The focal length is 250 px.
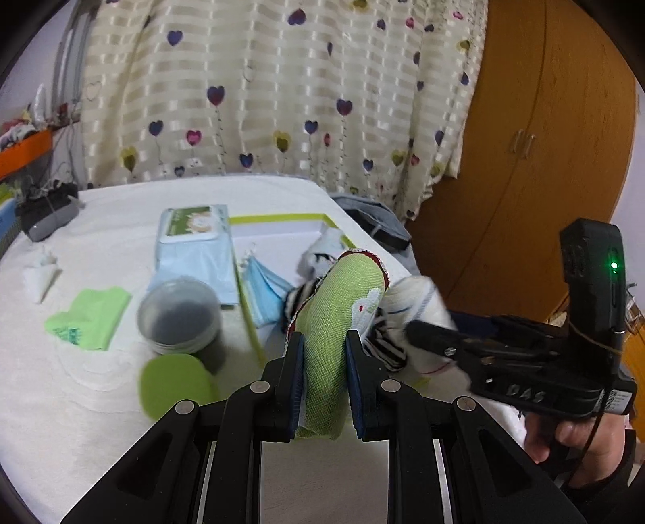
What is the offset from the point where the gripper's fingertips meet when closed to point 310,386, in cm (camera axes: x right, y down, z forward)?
(-0.5, 1.5, -2.8)

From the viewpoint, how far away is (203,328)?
161 mm

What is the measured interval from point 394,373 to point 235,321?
164 mm

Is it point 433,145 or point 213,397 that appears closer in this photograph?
point 213,397

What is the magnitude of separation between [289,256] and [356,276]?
207mm

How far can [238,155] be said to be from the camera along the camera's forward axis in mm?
642

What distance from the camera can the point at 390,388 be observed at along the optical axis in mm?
75

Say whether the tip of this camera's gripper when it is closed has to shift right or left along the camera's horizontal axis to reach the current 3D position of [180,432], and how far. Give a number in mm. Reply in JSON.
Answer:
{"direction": "left", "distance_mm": 41}

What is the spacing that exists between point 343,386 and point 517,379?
8.6 centimetres

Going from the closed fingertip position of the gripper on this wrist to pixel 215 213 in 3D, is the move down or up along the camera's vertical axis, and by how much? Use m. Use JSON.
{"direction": "up", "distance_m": 0.105}

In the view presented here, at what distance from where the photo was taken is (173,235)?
212 mm

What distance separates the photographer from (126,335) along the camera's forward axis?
0.610 feet

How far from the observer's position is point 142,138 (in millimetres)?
462

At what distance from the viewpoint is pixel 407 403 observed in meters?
0.068

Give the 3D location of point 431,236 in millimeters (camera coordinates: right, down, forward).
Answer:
(491, -168, 1031)

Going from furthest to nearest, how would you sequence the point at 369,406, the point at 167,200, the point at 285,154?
the point at 285,154, the point at 167,200, the point at 369,406

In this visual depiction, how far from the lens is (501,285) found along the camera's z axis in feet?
2.494

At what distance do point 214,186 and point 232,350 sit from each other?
15.34 inches

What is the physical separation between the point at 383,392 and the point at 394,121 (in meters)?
0.960

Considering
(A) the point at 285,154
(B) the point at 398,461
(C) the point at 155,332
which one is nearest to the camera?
(B) the point at 398,461

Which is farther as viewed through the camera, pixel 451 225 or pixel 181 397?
pixel 451 225

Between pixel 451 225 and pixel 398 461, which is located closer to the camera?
pixel 398 461

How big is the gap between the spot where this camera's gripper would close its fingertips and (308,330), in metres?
0.018

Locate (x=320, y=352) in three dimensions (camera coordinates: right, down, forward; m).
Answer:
(-0.001, 0.035, 0.108)

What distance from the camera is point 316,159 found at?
0.777m

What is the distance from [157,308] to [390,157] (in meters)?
0.952

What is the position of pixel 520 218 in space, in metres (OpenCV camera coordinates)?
(0.697, -0.195, 0.650)
